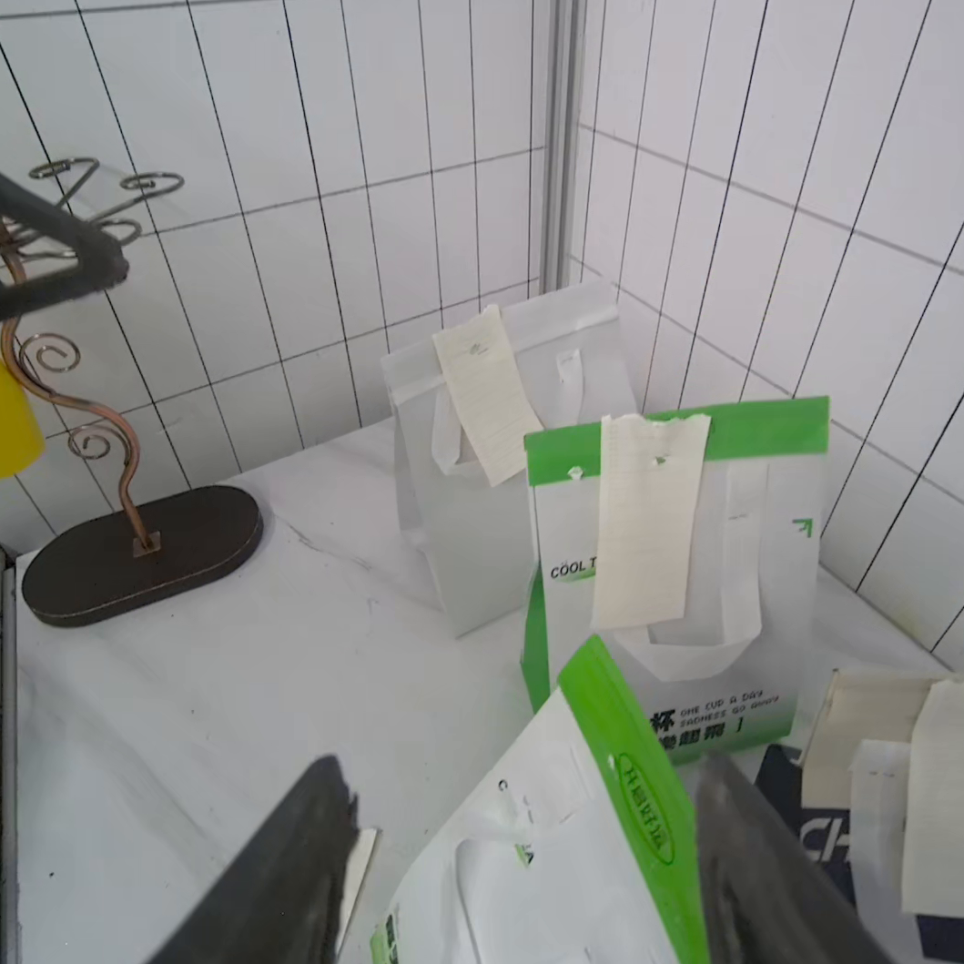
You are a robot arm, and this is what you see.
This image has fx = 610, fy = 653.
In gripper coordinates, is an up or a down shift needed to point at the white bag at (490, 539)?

down

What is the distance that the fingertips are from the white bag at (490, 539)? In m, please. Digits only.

0.449

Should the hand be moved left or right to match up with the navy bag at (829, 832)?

right

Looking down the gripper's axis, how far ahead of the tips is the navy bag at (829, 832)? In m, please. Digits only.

0.130

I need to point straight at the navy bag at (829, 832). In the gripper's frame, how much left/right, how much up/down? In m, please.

right by 0.155; down by 0.210

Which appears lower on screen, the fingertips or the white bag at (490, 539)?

the fingertips

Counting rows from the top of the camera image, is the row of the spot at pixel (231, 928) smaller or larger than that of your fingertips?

larger

